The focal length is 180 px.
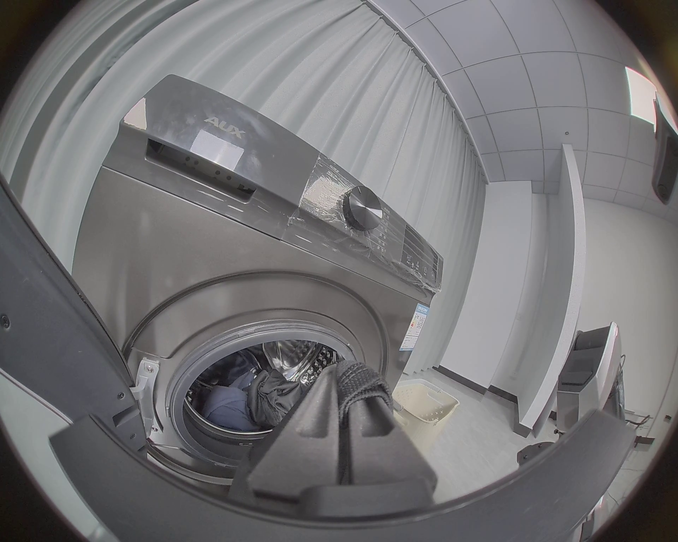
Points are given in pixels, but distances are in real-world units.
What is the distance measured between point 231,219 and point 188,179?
57 mm

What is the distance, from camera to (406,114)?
1.028 meters

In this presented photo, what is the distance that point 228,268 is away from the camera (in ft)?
0.545

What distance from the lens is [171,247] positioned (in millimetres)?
133

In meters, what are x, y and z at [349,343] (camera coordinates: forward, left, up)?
(0.282, -0.018, -0.118)

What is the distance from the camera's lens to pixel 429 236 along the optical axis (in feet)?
4.438

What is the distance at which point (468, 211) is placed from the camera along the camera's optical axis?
1.839 meters

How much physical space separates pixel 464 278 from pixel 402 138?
5.957 ft

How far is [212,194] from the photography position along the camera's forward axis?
0.472 feet

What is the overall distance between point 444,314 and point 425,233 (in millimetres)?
1050

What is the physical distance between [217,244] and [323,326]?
0.170 metres

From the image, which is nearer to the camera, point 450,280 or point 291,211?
point 291,211

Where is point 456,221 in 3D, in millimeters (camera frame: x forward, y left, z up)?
(1639, -1211, 501)

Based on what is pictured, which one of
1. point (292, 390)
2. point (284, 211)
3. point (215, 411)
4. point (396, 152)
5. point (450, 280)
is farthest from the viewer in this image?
point (450, 280)

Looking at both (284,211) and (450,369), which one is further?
(450,369)

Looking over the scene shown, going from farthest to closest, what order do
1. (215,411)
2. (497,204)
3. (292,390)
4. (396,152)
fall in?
(497,204) > (396,152) > (292,390) > (215,411)

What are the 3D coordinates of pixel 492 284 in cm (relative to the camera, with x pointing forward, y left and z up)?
(195.9, -202.1, -19.1)

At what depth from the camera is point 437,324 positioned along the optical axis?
1.762m

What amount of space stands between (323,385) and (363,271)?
0.662ft

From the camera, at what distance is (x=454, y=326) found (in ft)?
7.059

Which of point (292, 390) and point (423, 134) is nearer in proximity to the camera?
point (292, 390)

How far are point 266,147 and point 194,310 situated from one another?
18.4cm

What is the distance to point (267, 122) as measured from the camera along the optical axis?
159 mm
